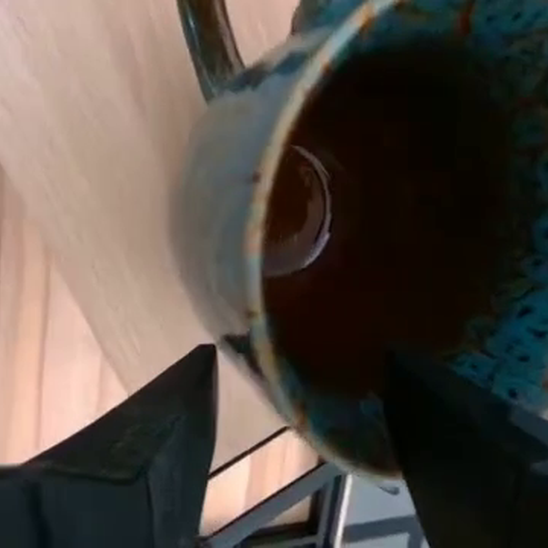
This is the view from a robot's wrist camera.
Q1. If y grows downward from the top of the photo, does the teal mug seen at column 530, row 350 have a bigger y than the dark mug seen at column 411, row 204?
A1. yes

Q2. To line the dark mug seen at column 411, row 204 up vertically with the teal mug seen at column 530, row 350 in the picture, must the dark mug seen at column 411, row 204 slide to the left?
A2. no

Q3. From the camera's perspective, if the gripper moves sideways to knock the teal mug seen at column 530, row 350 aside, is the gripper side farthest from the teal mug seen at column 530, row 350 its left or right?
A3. left

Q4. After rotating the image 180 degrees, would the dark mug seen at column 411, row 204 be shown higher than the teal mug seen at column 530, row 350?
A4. no

